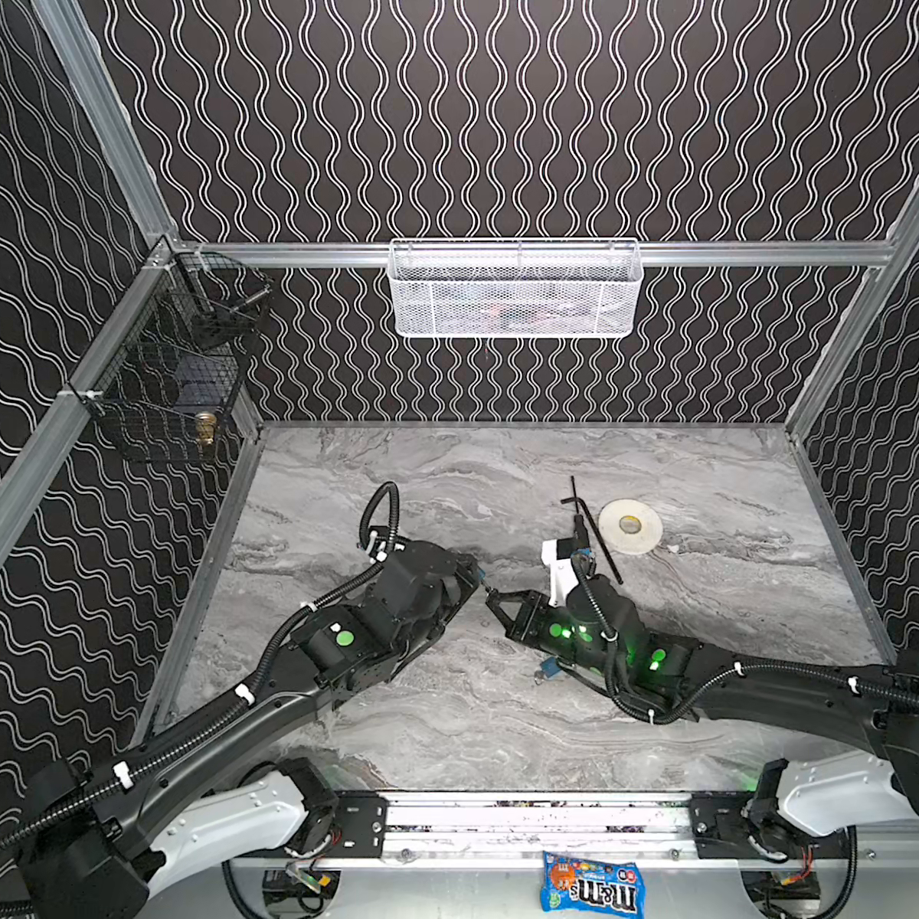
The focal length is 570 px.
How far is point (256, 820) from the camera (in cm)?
57.5
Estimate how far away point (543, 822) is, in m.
0.764
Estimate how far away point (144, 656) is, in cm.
89.7
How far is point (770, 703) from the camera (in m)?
0.509
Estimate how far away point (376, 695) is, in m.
0.868
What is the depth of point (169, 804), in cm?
42.9
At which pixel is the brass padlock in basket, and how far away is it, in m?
(205, 419), 0.824 m
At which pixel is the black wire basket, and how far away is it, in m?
(164, 389), 0.950 m
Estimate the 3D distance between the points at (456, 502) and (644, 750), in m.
0.530
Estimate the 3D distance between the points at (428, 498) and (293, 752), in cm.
48.3
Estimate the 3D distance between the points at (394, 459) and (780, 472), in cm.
78.3
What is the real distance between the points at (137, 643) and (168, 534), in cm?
18.5
